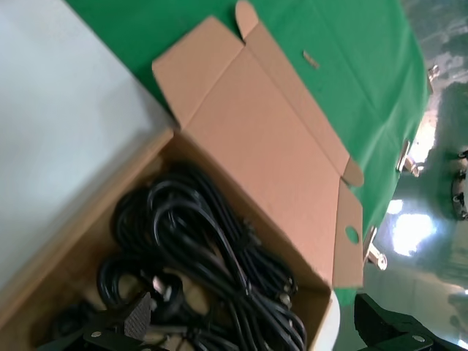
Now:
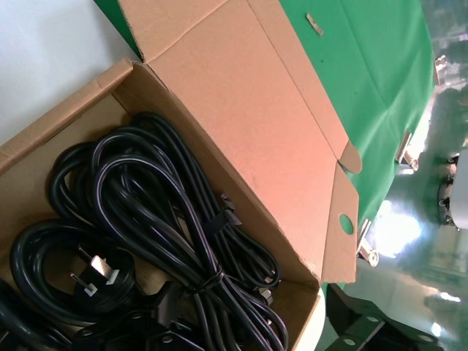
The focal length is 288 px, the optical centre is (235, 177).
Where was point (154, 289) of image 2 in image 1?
[194, 301]
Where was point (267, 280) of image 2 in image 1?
[285, 288]
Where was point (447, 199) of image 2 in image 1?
[461, 194]
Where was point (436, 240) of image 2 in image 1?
[455, 236]
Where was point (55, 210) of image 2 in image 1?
[119, 244]
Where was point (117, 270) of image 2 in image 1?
[170, 288]
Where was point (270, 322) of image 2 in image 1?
[291, 323]
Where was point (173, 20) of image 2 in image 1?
[197, 87]
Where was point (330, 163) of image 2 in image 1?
[333, 181]
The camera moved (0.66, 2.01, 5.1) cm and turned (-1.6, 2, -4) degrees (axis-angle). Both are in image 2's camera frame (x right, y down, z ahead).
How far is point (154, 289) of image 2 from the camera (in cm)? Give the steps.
Same point in image 1: (194, 301)
Lens distortion: small
Corrected for the turn = (194, 301) rotated by (1.6, -2, 4) degrees = (176, 289)
Parallax in x = 176 − 154 = 22 px
Pixels from centre = 176 − 235 = -59 px
Depth = (focal length × move right − pixels from centre × move ahead) / parallax = (288 × 0.66 − (-59) × 5.1) / 22 = (190.08 − (-300.9)) / 22 = 490.98 / 22 = 22.3 cm
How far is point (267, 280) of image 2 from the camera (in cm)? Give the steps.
Same point in image 1: (285, 288)
Lens distortion: small
Corrected for the turn = (285, 288) rotated by (1.6, -2, 4) degrees = (267, 281)
Parallax in y = 281 − 280 = 1 px, too small to triangulate
Depth by eye ≈ 25.7 cm
